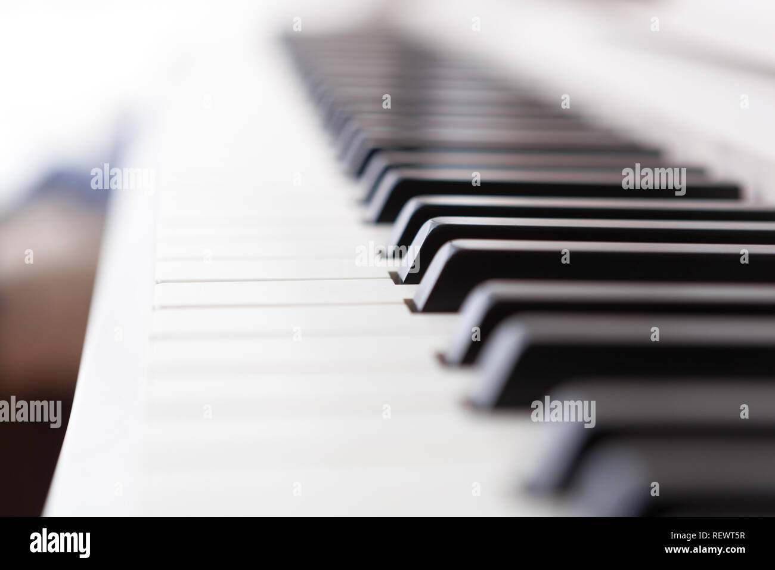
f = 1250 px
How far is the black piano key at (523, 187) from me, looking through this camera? Approximately 11.7 in.
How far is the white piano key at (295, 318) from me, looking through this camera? Approximately 9.1 in.
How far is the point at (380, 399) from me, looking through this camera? Approximately 8.0 in.
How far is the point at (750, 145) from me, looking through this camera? Approximately 11.6 in.
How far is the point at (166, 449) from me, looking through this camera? Approximately 7.5 in.
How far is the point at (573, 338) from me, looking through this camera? Approximately 7.9 in.
